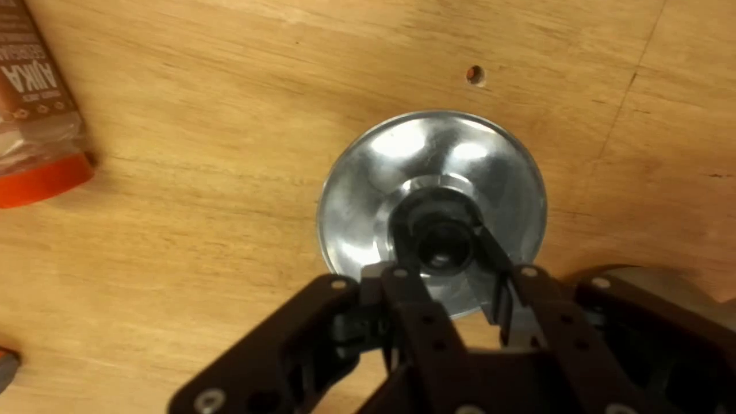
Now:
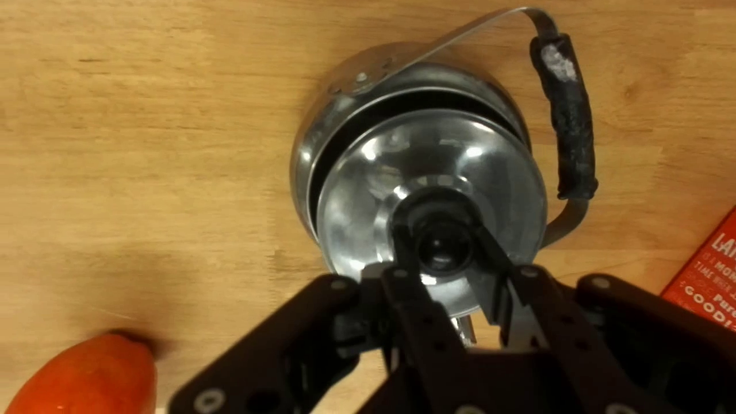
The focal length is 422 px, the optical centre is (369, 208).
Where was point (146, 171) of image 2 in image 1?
hidden
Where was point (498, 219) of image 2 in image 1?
moved
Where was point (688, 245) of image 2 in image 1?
out of view
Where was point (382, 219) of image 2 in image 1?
moved
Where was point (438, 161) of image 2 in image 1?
moved
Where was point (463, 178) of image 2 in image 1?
moved
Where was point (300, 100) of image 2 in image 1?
hidden
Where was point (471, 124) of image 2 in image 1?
moved
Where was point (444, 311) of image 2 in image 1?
on the gripper
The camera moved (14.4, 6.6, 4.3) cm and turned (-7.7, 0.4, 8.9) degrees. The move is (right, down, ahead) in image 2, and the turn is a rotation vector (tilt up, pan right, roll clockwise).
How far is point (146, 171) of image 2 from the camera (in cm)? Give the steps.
Same point in image 1: hidden, so can't triangulate
Depth ≈ 24.6 cm
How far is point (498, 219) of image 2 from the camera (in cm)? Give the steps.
Same point in image 1: it moved, so can't triangulate
Depth ≈ 17.5 cm
